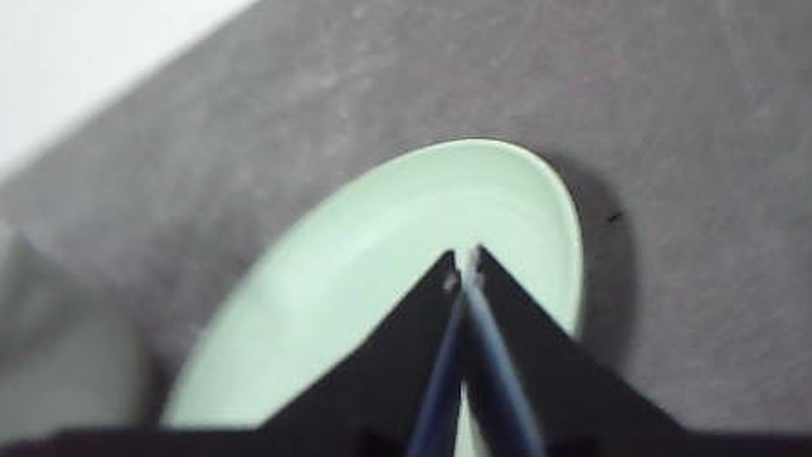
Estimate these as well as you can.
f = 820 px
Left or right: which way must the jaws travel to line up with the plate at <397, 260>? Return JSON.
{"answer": "left"}
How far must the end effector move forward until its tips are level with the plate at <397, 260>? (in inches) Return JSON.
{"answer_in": 7.9}
